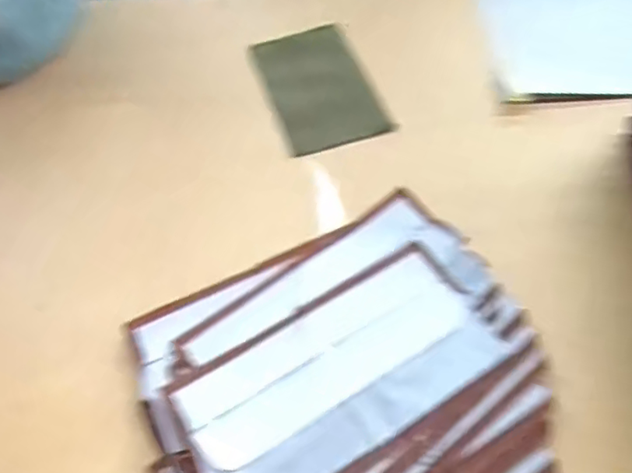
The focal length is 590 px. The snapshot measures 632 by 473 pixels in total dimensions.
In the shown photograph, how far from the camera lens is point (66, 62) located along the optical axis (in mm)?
665

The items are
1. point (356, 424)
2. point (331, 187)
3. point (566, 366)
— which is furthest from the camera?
point (331, 187)

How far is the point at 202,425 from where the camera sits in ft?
1.33

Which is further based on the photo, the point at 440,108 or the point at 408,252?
the point at 440,108

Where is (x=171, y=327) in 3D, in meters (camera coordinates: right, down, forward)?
(-0.112, 0.071, 0.459)

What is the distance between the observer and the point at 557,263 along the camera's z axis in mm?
490

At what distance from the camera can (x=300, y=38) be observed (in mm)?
663

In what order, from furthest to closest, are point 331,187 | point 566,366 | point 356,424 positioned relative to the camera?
point 331,187
point 566,366
point 356,424

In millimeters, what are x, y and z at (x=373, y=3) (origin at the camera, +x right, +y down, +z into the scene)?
(65, -262, 667)

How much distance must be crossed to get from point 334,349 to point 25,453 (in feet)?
0.79

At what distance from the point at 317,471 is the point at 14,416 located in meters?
0.24

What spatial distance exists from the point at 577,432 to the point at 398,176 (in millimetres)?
263

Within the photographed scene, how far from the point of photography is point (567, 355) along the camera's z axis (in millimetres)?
454

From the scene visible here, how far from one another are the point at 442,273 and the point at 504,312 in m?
0.06

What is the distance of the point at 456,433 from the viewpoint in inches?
16.04

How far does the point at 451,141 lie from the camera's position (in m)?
0.58

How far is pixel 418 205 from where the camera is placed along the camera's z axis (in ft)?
1.64

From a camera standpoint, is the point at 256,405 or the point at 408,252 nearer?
the point at 256,405

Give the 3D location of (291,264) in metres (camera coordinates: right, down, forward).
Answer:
(-0.020, 0.023, 0.485)

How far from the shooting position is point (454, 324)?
1.473 feet

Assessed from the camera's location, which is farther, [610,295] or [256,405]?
[610,295]

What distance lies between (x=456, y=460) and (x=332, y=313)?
134 mm

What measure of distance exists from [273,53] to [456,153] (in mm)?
235
